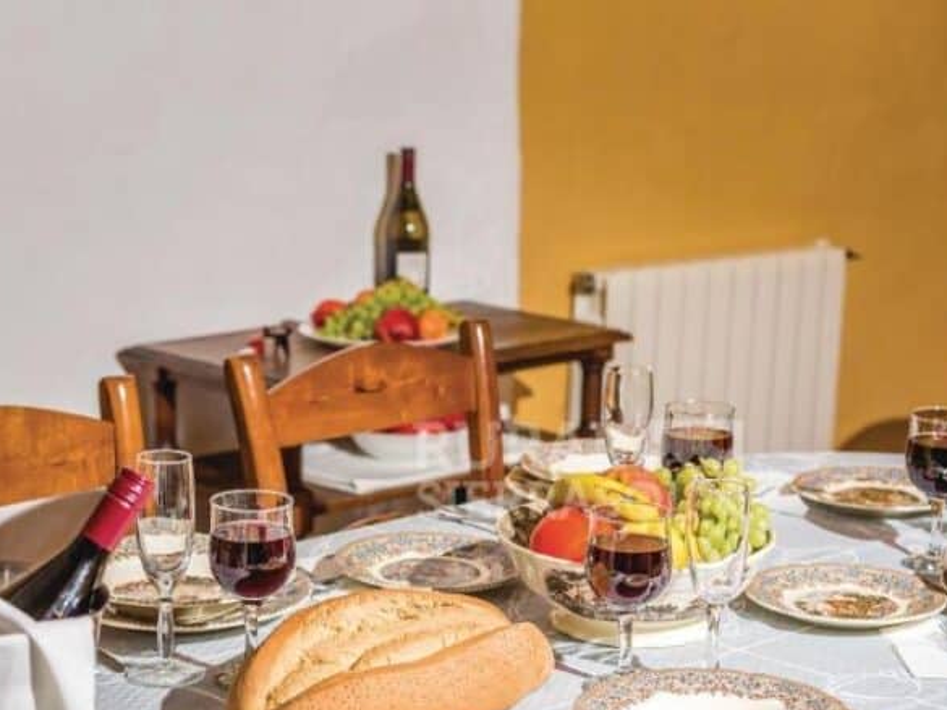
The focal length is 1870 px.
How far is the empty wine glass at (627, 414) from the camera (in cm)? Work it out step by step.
Edge pixels: (629, 363), (625, 465)
Physical span ≈ 11.3 cm
Span in the image = √((629 − 625)² + (465 − 363)²) = 102 px
Depth = focal length × physical span ÷ span in the image = 1870 × 11.3 ÷ 102 = 207.2 cm
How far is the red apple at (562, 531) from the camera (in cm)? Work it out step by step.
Edge pixels: (530, 534), (589, 534)
Physical span ≈ 5.4 cm
Span in the image = 589 − 530 = 59 px
Depth = focal length × physical span ÷ span in the image = 1870 × 5.4 ÷ 59 = 171.2 cm
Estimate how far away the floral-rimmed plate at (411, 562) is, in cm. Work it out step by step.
Edge pixels: (332, 556), (513, 568)
Physical span ≈ 18.8 cm
Span in the image = √((513 − 332)² + (568 − 556)²) = 181 px
Depth = focal length × physical span ÷ span in the image = 1870 × 18.8 ÷ 181 = 194.2 cm
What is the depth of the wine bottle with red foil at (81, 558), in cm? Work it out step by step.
Edge pixels: (150, 480), (22, 612)
Physical span ≈ 13.9 cm
Span in the image = √((150 − 22)² + (612 − 480)²) = 184 px
Depth = focal length × physical span ÷ span in the image = 1870 × 13.9 ÷ 184 = 141.3 cm
